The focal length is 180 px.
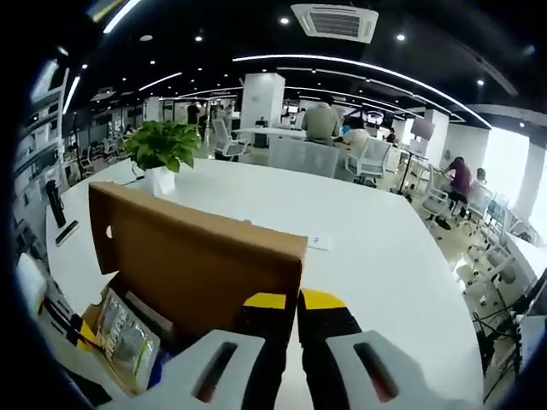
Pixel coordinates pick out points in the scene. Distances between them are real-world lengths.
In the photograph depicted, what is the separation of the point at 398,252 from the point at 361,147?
6.974ft

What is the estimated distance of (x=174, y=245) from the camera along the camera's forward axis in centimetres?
12.3

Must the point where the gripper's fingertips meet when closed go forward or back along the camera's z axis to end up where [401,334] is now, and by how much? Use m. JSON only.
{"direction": "forward", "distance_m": 0.115}

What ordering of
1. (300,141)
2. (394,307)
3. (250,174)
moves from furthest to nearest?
(300,141) > (250,174) > (394,307)

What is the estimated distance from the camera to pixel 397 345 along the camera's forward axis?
0.222 m

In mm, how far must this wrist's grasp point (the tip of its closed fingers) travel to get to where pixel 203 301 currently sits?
91

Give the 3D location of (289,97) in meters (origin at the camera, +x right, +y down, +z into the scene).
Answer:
(0.058, -3.828, 5.333)

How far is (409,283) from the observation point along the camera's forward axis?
0.364m

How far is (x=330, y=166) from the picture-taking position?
1193 mm

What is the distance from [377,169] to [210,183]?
2.259 meters

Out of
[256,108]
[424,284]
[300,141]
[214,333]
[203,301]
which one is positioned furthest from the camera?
[256,108]

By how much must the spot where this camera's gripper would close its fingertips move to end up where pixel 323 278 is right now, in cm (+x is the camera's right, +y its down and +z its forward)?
(6.9, 10.1, 25.2)

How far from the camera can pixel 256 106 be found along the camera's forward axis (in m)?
4.735

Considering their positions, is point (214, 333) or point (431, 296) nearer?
point (214, 333)

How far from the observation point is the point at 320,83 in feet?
16.219

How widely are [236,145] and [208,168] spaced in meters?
1.832

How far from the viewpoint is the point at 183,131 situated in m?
0.582

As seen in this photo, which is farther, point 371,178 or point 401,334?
point 371,178

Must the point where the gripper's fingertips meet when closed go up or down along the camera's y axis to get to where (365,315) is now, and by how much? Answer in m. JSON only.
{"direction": "down", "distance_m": 0.159}

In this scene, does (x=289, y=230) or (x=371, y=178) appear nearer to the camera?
(x=289, y=230)

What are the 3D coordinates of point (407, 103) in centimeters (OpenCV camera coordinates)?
(397.4, -351.2, 423.4)

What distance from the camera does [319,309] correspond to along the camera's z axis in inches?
3.22

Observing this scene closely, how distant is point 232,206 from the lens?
621 millimetres

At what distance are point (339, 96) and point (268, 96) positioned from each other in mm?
2415

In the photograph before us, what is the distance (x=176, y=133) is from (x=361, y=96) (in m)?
6.301

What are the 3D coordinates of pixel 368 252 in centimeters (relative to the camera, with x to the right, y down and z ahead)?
(23.3, 12.4, 47.2)

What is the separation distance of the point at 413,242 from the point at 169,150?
38.25 inches
